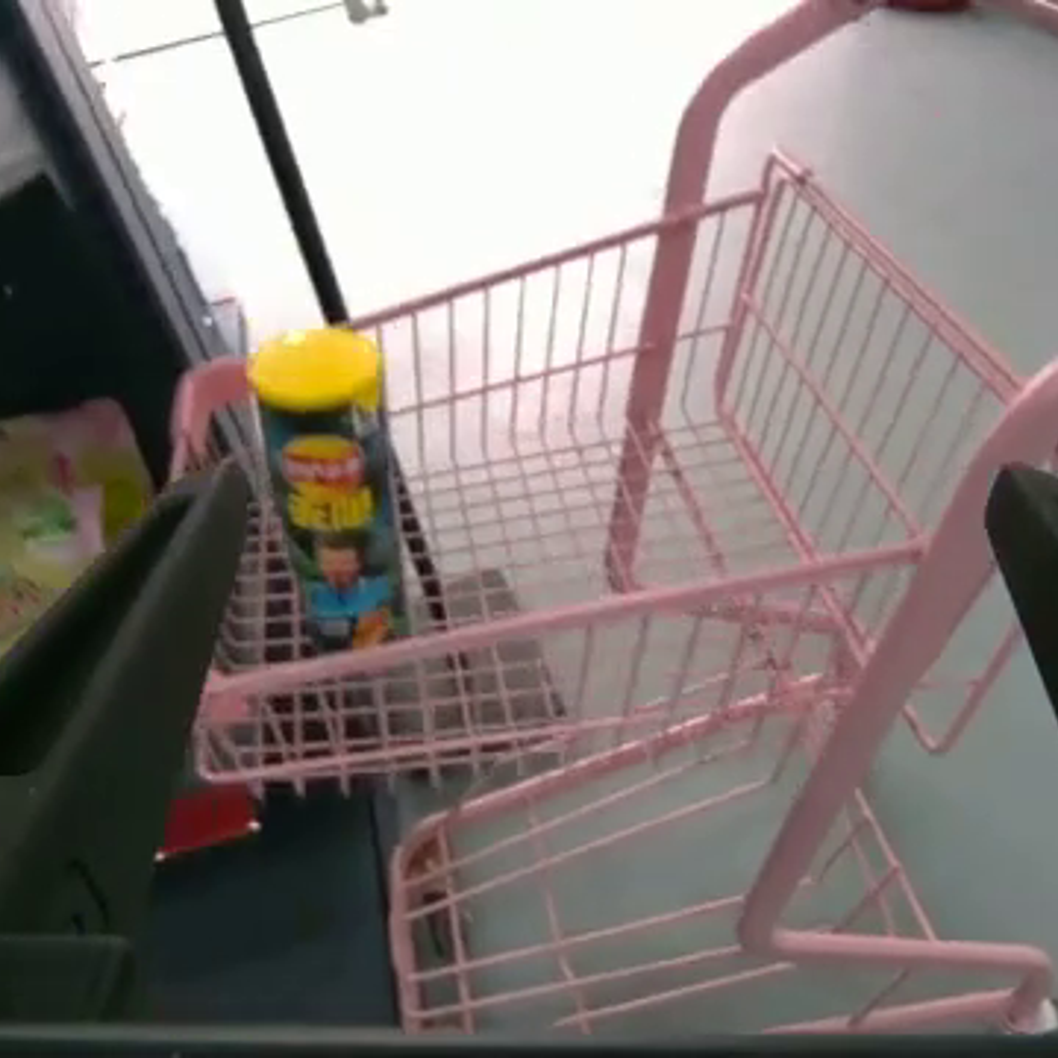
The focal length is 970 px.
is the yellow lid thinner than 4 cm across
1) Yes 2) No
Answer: 2) No
